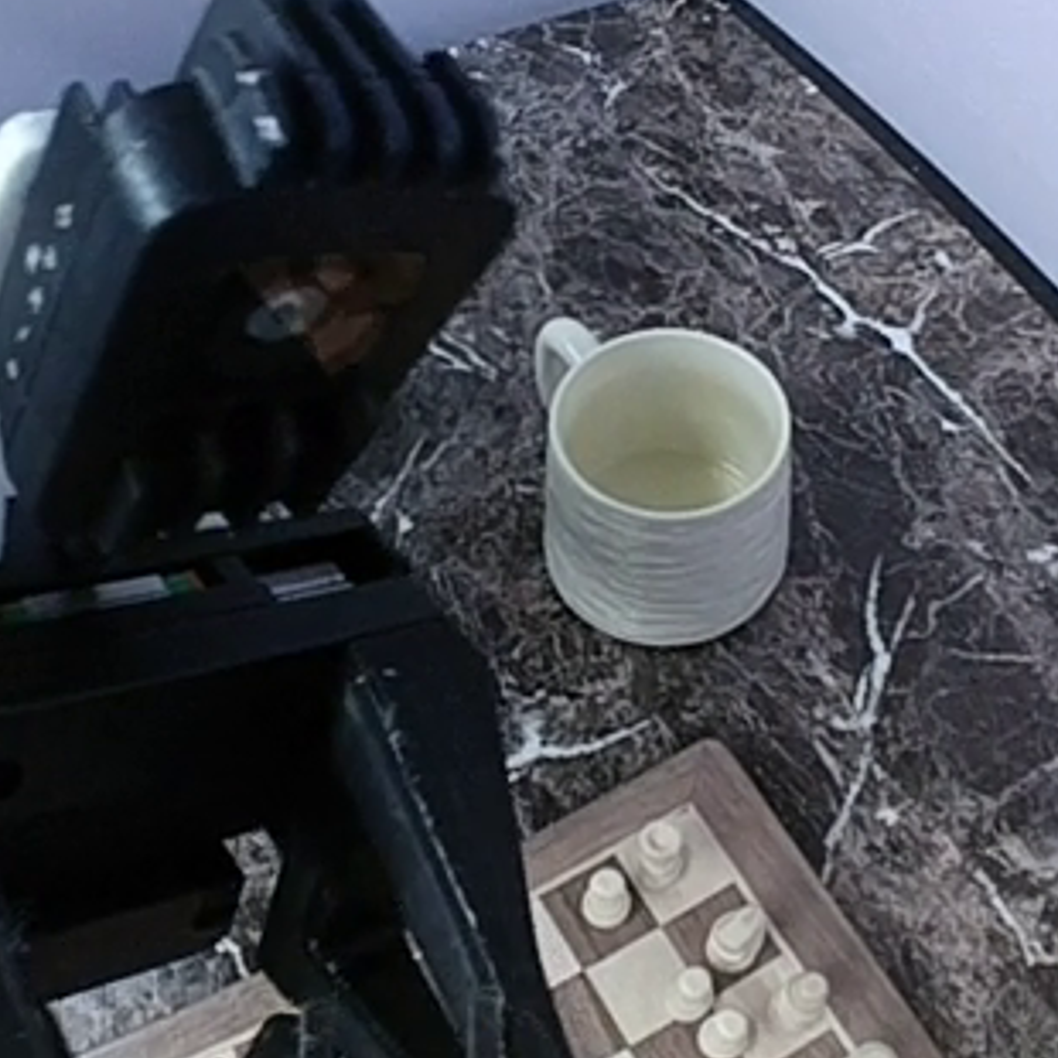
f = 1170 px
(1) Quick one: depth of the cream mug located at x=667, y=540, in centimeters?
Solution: 40.2 cm
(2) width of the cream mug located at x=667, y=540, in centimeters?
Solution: 8.7 cm
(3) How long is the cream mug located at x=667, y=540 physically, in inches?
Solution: 4.9 in
